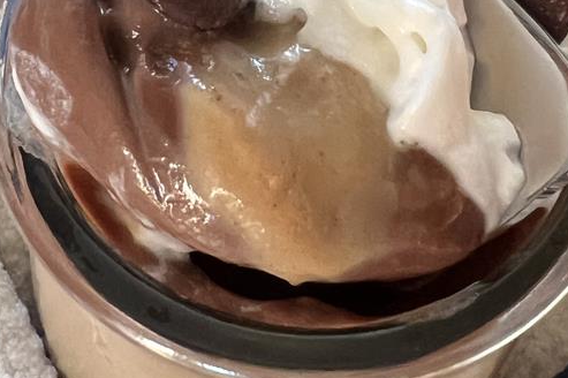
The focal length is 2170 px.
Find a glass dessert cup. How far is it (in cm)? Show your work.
Position in the image: (257, 371)
Edge pixels: (31, 265), (501, 362)
Apparent size = √((501 − 31)² + (362 − 265)²) = 480 px
True size ≈ 5.6 cm
Distance from the camera = focal length × true size / apparent size = 2170 × 5.6 / 480 = 25.3 cm
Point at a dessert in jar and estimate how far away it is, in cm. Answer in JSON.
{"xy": [284, 141], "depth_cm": 22.7}
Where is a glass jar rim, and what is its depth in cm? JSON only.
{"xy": [266, 344], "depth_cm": 23.7}
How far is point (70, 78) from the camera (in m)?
0.23
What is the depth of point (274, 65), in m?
0.23
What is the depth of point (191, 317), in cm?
23.9
